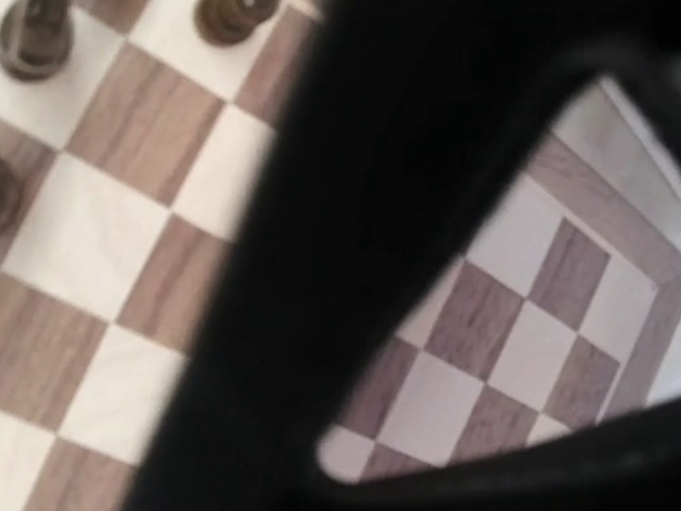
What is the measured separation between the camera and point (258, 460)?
4.0 cm

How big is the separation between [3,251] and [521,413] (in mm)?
170

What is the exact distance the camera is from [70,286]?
0.165m

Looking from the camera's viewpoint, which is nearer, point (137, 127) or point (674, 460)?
point (674, 460)

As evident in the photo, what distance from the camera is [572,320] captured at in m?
0.246

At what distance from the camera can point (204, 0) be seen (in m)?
0.167

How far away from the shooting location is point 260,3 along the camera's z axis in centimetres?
15.3

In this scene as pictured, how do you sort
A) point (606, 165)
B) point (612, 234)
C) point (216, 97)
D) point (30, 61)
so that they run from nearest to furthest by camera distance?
1. point (30, 61)
2. point (216, 97)
3. point (612, 234)
4. point (606, 165)

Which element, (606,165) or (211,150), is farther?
(606,165)

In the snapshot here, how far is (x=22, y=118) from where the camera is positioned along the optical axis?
0.156 metres

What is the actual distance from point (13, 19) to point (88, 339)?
0.253 feet

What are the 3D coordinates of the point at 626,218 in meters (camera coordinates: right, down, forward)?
(0.104, -0.014, 0.254)

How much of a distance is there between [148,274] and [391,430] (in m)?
0.088

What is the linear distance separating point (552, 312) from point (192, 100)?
0.139 meters

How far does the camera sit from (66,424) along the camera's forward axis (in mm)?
167

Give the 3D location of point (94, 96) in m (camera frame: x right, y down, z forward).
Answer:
(-0.057, -0.037, 0.163)

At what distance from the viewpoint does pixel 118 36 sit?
16.4 centimetres

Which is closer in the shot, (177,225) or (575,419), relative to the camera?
(177,225)

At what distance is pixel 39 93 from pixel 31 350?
0.196ft

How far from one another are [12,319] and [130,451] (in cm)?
4.5

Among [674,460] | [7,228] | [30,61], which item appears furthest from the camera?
[7,228]

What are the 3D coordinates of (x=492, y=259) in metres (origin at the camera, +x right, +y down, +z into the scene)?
(0.048, 0.001, 0.225)

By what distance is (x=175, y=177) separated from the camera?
0.571 ft
